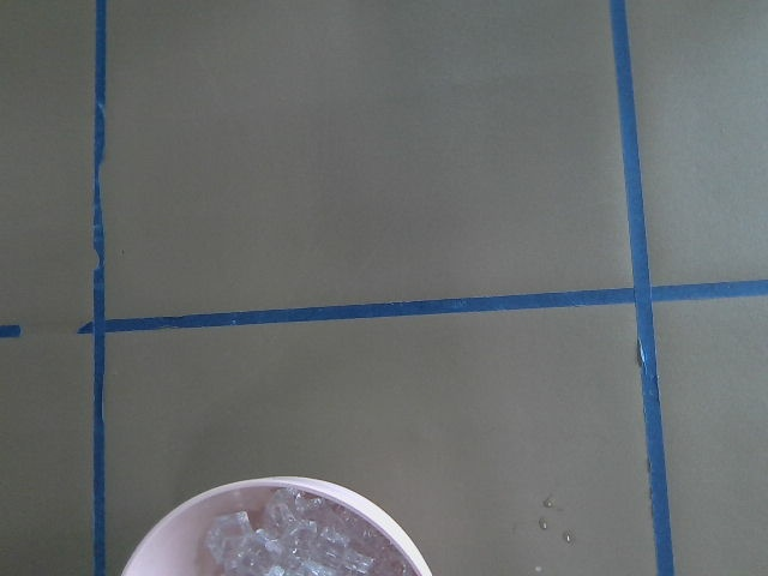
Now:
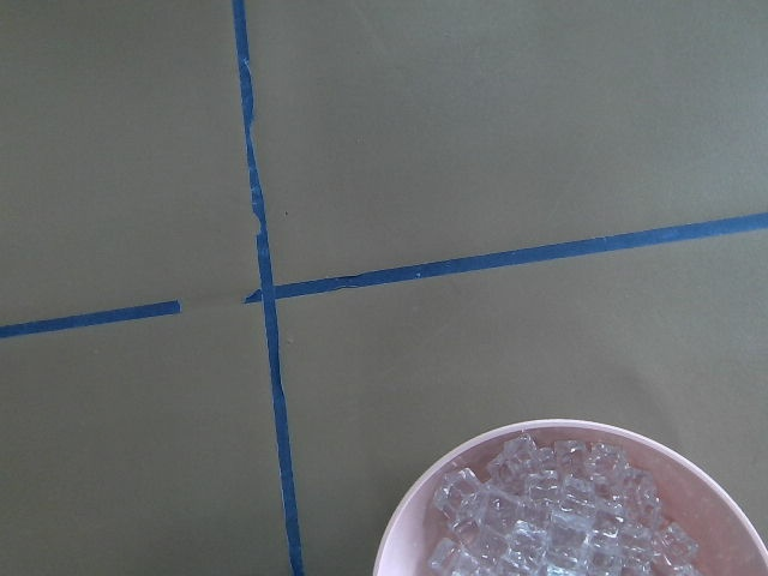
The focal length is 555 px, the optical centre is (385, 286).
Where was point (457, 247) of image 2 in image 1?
[271, 299]
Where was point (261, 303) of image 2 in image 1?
[91, 334]
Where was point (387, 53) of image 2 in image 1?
[226, 110]
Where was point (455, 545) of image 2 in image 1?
out of view
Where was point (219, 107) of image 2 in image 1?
[73, 146]
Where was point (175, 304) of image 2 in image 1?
[17, 328]
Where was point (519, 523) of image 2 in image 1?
[275, 568]
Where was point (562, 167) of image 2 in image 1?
[370, 233]
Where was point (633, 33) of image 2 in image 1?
[444, 113]
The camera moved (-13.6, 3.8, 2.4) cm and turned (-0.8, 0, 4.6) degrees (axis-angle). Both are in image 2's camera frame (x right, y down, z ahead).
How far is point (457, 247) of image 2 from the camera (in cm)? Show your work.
In image 1: (271, 299)
Lens distortion: small
Without the rotation = (271, 299) rotated by (0.8, 0, -4.6) degrees = (272, 300)
Disparity in x = 272 − 457 = -185 px
Pixels from centre = 272 − 385 = -113 px
Depth = (focal length × move right − pixels from centre × move ahead) / disparity = (555 × (-13.6) − (-113) × 2.4) / (-185) = (-7548 − (-271.2)) / (-185) = -7276.8 / (-185) = 39.3 cm
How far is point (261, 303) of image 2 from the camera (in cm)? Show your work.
In image 1: (91, 334)
Lens distortion: small
Without the rotation = (91, 334) rotated by (0.8, 0, -4.6) degrees = (96, 350)
Disparity in x = 96 − 261 = -165 px
Pixels from centre = 96 − 385 = -289 px
Depth = (focal length × move right − pixels from centre × move ahead) / disparity = (555 × (-13.6) − (-289) × 2.4) / (-165) = (-7548 − (-693.6)) / (-165) = -6854.4 / (-165) = 41.5 cm
